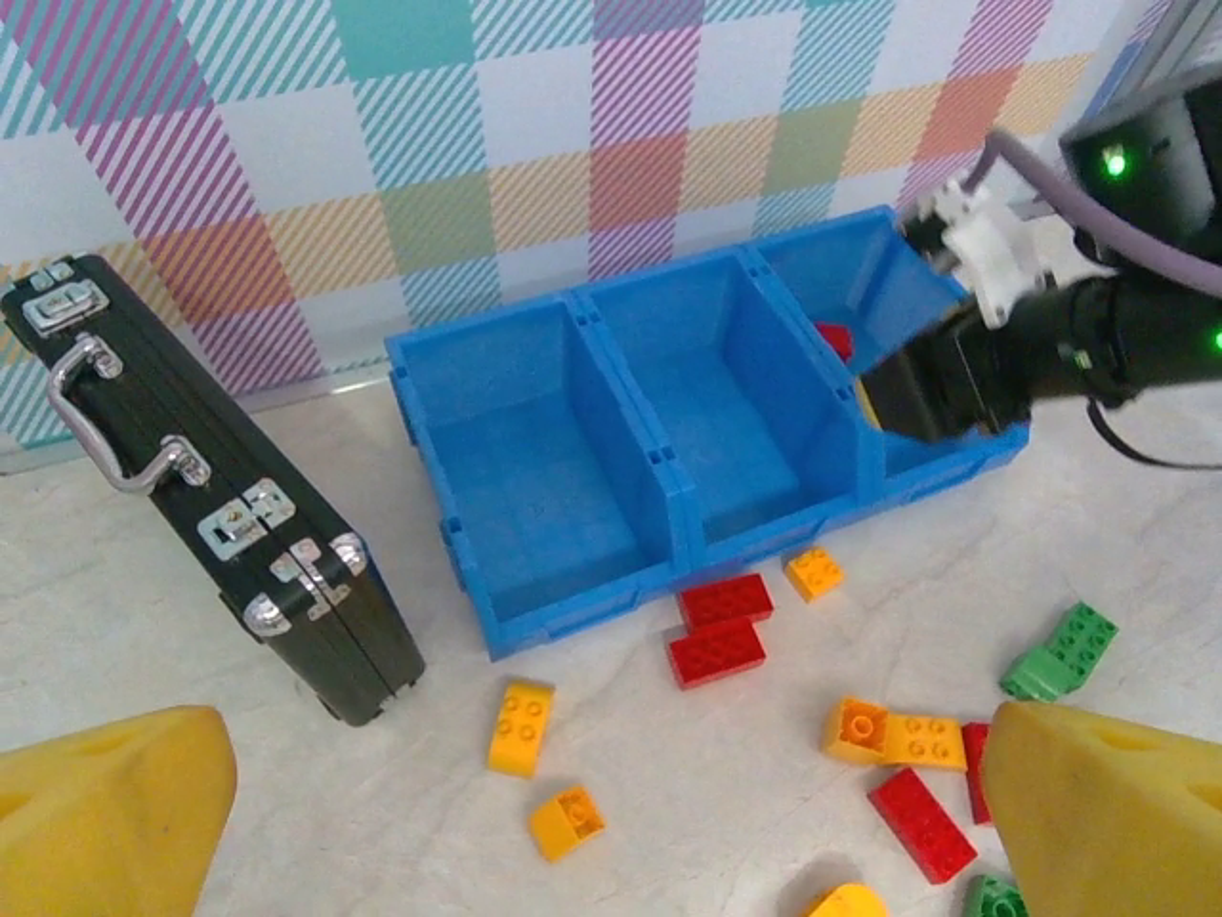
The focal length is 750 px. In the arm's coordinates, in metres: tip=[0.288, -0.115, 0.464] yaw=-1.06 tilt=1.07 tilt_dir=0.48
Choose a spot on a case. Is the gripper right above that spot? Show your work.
Case: at (316, 640)
Going straight down, the gripper lands: below the image
Gap right in the image ≈ -0.131 m
Gap up in the image ≈ 0.120 m
Image right, in the arm's axes = (cos(yaw), sin(yaw)) = (cos(-1.06), sin(-1.06)) = (0.489, -0.872)
Image up, in the arm's axes = (-sin(yaw), cos(yaw)) = (0.872, 0.489)
Move = gap right * image right + gap up * image up = -0.131 * (0.489, -0.872) + 0.120 * (0.872, 0.489) = (0.041, 0.173) m
Target = tip + move = (0.288, -0.115) + (0.041, 0.173) = (0.329, 0.058) m
Length of the move = sqrt(0.041^2 + 0.173^2) = 0.178 m
Lined up (within 0.02 m)? 0.178 >= 0.02, so no
